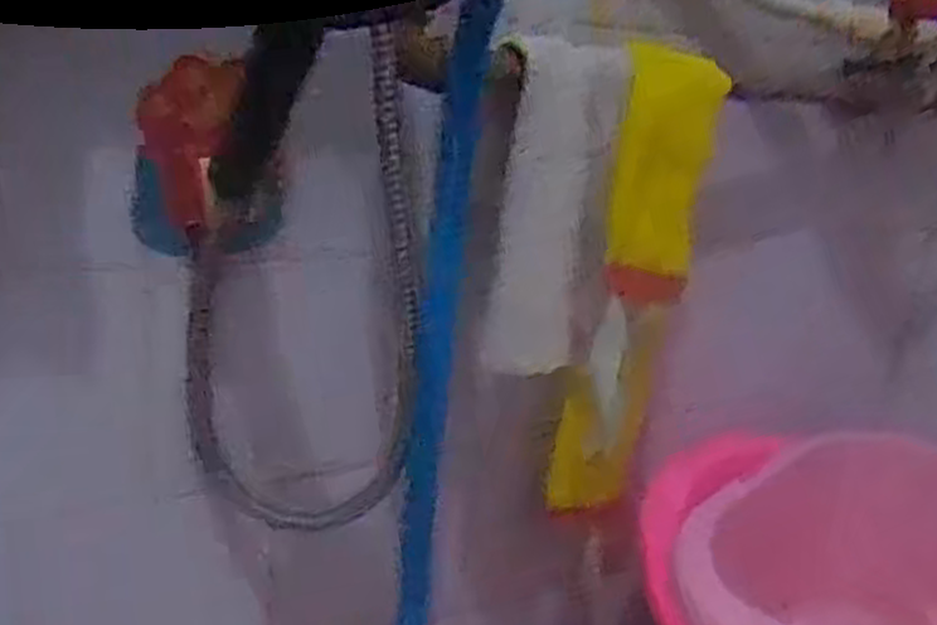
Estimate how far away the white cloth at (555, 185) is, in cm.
56.4
